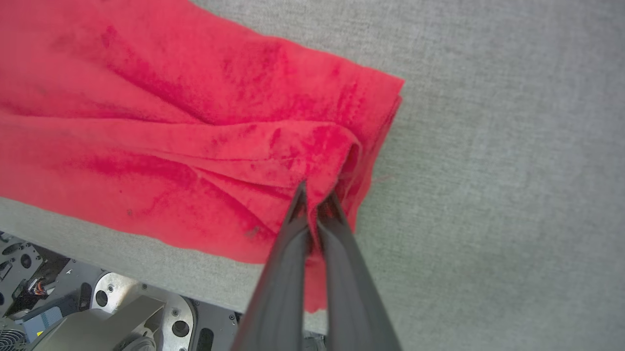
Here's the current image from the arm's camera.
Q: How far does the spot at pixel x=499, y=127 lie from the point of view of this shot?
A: It's roughly 109 mm from the lens.
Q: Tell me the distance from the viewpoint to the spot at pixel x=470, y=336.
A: It's 130 mm away.
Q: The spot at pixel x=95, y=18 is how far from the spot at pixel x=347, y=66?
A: Approximately 127 mm.
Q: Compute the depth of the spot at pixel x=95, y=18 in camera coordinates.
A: About 113 mm from the camera.
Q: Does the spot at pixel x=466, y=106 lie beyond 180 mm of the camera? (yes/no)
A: no
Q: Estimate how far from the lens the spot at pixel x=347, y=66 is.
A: Close to 101 mm.
